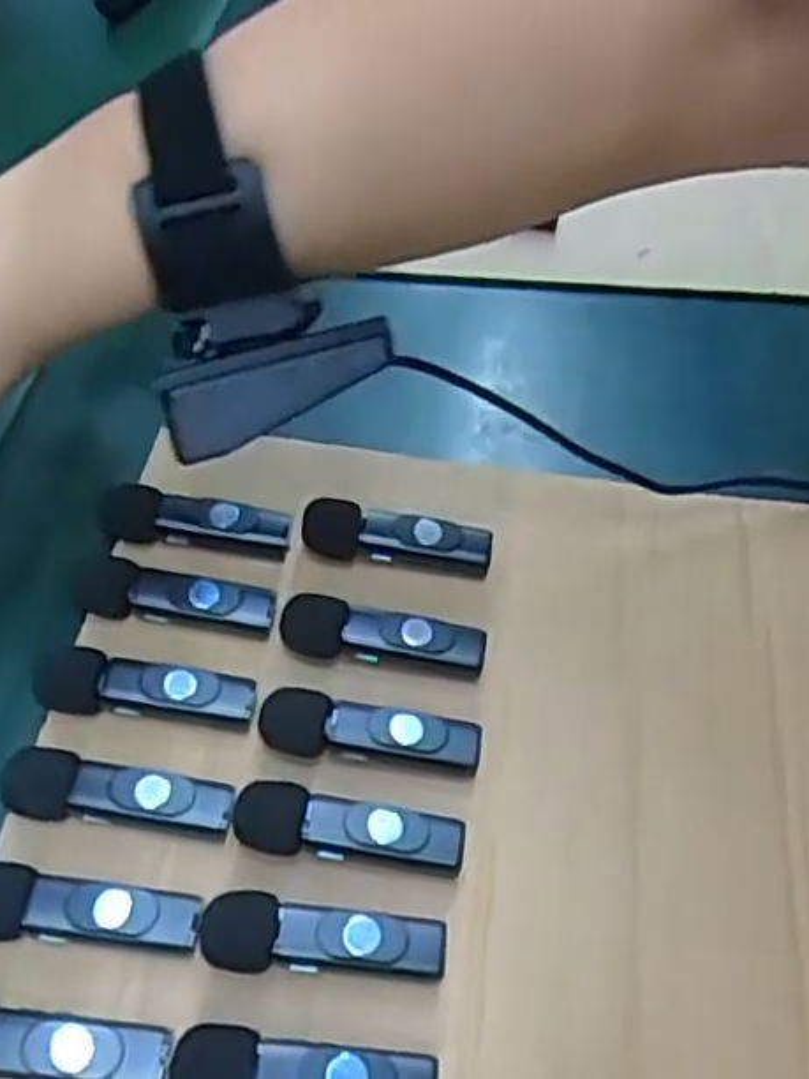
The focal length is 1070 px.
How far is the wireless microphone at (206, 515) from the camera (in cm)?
36.5
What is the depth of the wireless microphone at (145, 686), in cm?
32.5
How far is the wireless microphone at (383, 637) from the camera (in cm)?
34.2
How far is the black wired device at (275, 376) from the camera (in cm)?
31.3
